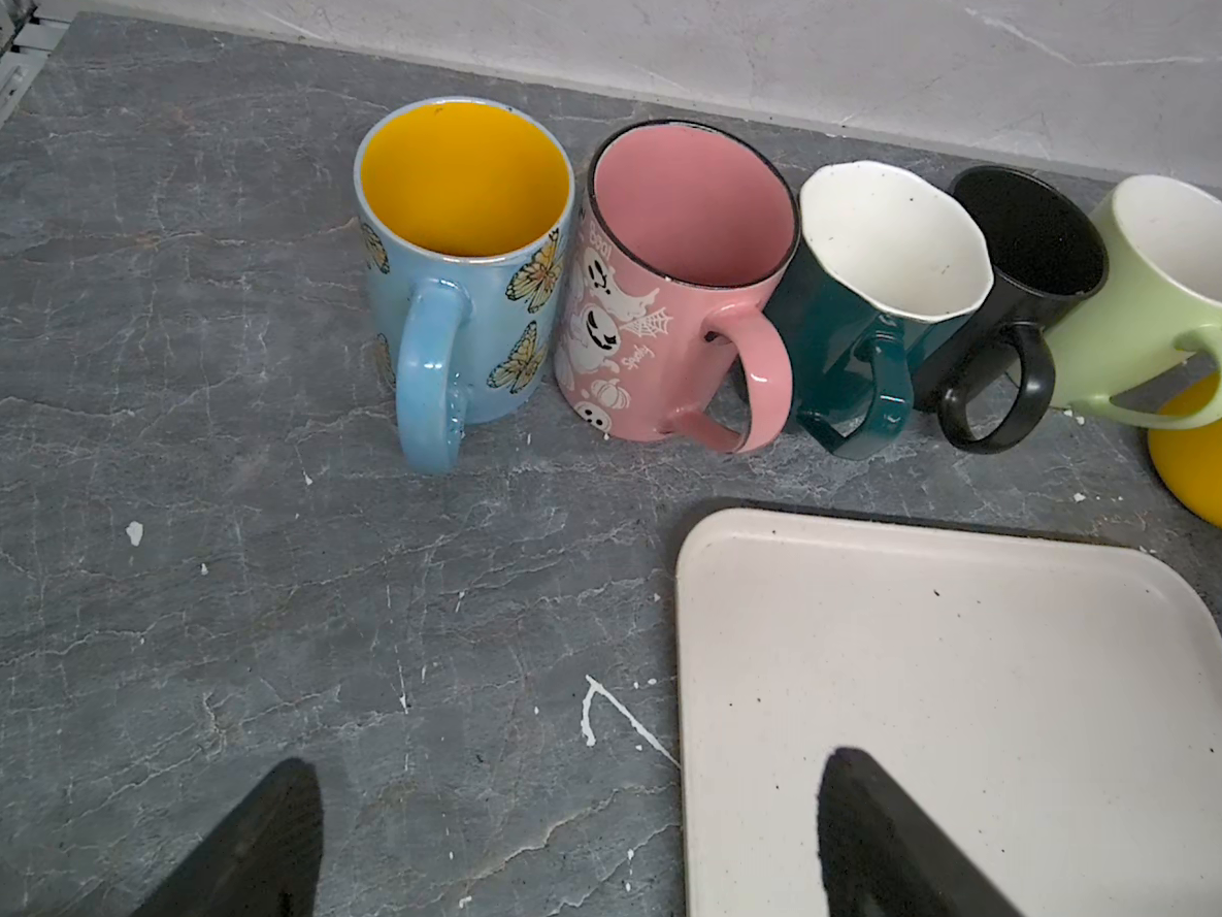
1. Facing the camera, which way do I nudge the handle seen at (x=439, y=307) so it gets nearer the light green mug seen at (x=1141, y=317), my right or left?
left
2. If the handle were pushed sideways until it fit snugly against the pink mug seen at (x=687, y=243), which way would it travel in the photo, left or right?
right
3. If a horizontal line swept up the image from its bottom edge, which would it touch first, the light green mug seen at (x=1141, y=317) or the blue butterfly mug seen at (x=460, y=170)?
the light green mug
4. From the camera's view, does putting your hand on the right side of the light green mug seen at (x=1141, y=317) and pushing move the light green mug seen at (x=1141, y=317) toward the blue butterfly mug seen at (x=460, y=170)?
yes
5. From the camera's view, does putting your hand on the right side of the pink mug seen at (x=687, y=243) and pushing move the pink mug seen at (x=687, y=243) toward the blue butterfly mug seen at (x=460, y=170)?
yes
